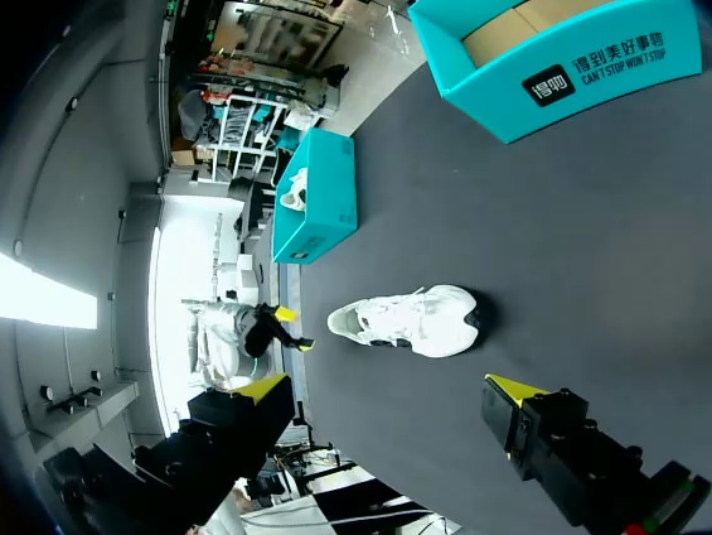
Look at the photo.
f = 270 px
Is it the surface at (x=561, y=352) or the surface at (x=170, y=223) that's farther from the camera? the surface at (x=170, y=223)
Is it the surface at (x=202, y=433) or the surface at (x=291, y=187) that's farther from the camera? the surface at (x=291, y=187)
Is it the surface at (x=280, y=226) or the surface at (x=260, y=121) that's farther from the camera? the surface at (x=260, y=121)
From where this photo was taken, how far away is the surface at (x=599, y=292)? roughly 0.195 m
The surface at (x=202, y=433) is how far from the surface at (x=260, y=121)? roughly 4.032 m
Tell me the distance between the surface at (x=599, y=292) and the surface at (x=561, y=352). roughly 0.085 m
